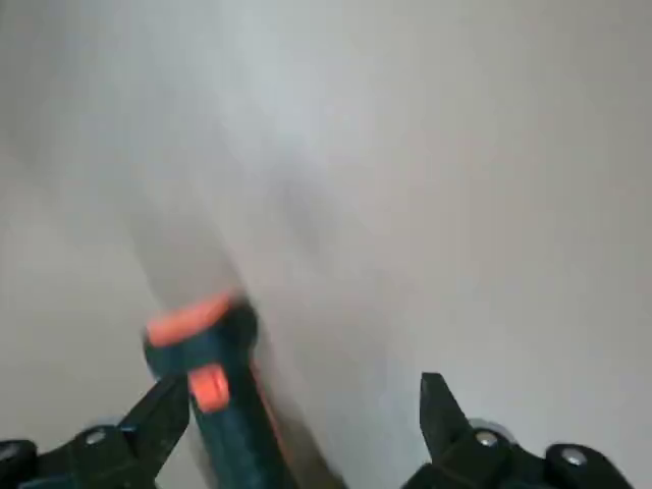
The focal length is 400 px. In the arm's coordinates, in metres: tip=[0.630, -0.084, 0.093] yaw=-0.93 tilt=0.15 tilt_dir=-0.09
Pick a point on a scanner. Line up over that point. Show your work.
Scanner: at (220, 392)
Spot straight below the gripper: (302, 329)
Gap right in the picture ≈ -0.038 m
Gap up in the picture ≈ -0.014 m
Picture right, in the arm's axes = (cos(yaw), sin(yaw)) = (cos(-0.93), sin(-0.93)) = (0.598, -0.802)
Picture up, in the arm's axes = (-sin(yaw), cos(yaw)) = (0.802, 0.598)
Move = gap right × picture right + gap up × picture up = -0.038 × (0.598, -0.802) + (-0.014) × (0.802, 0.598) = (-0.034, 0.022) m
Goal = tip + move = (0.630, -0.084) + (-0.034, 0.022) = (0.596, -0.062) m
Distance to move = √((-0.034)² + 0.022²) = 0.040 m
Lined up to begin with (within 0.02 m)? 0.040 ≥ 0.02, so no
